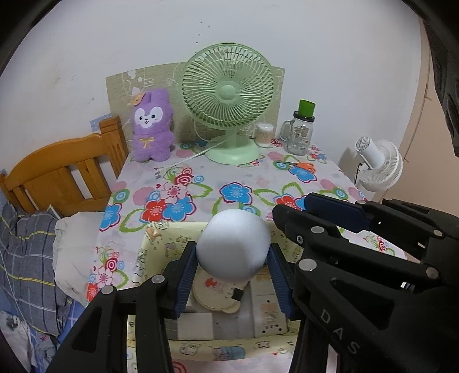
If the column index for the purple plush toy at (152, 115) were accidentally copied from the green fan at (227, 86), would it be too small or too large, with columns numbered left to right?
too large
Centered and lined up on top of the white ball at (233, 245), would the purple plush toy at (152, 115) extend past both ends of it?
yes
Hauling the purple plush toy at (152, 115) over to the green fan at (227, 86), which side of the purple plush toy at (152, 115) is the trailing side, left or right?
left
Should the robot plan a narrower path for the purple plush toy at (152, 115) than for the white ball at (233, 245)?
no
